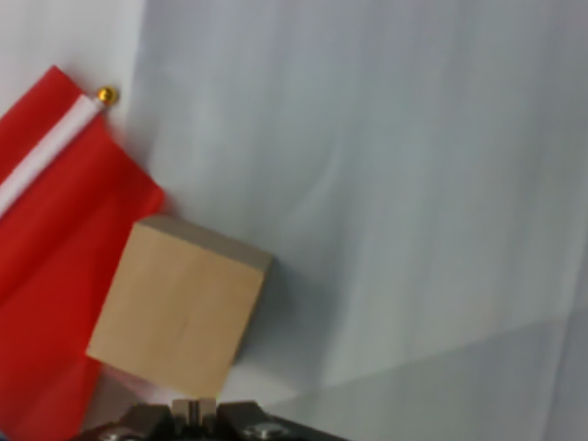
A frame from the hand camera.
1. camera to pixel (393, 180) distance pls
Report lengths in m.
0.369m
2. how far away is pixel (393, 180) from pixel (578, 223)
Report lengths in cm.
8.4cm
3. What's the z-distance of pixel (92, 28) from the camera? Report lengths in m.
0.360m
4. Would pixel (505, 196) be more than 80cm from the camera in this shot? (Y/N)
N
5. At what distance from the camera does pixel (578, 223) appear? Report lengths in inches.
14.6in
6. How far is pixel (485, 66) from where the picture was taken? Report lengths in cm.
36.5cm
